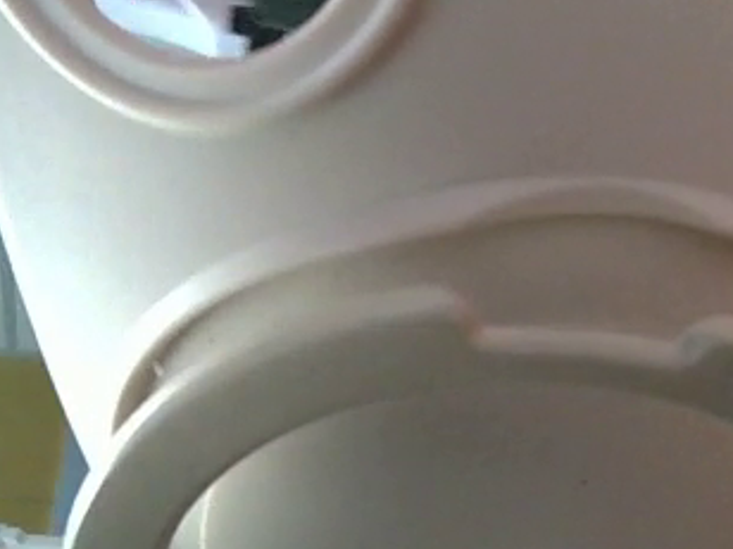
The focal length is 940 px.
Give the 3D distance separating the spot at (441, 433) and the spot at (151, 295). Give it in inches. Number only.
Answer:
0.9
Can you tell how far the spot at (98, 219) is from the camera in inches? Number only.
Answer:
2.6
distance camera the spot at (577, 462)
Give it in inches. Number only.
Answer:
2.5
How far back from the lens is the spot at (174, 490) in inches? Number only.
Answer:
2.4
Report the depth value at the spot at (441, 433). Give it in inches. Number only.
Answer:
2.5
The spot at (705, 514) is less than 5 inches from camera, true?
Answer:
yes
